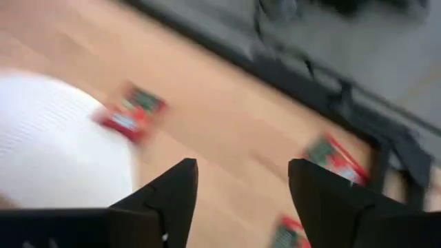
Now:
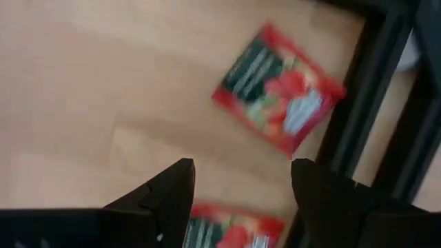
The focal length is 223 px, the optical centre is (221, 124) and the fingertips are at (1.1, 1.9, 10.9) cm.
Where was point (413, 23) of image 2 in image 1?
[394, 149]
